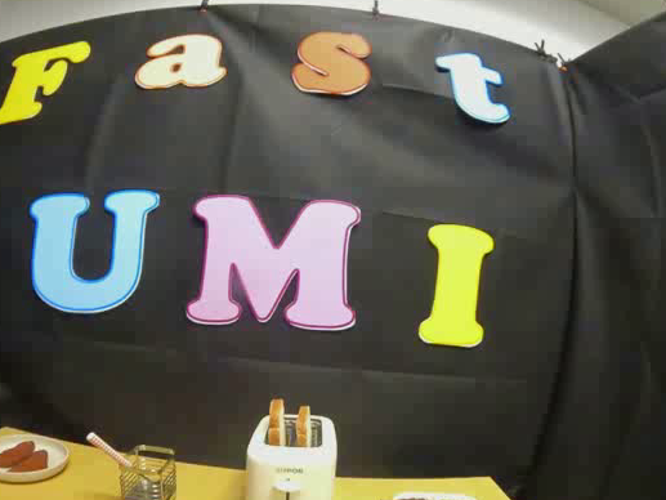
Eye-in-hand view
### Find the depth of pixel column 347, row 179. No need to be exact. Spell it out.
ninety-three centimetres

### Estimate the distance from the camera to the white toaster near column 293, row 477. No need to be exact. Spell it out.
forty-five centimetres

### What's the camera depth reading for pixel column 450, row 242? No need to be exact. Spell it out.
ninety-two centimetres

